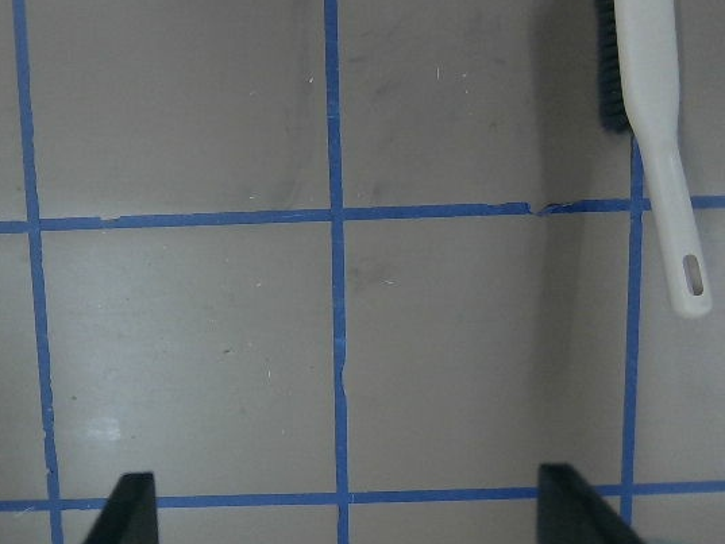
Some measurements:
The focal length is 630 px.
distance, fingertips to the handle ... 14 in
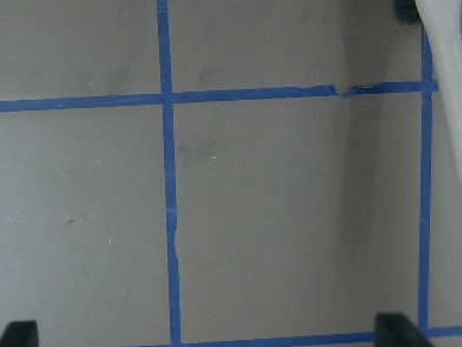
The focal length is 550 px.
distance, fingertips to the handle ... 14 in
